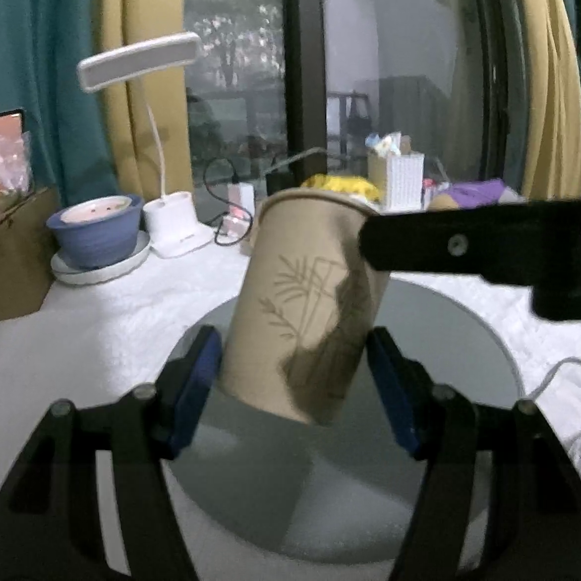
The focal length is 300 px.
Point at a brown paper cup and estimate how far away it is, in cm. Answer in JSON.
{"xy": [308, 300], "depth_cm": 10.4}
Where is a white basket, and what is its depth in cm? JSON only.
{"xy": [396, 177], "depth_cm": 57.9}
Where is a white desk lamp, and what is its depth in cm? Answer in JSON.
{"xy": [176, 233], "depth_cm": 48.1}
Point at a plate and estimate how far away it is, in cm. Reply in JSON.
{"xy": [71, 275], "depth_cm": 34.6}
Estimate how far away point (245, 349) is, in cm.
10.3
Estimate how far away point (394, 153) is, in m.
0.585
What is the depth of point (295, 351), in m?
0.099
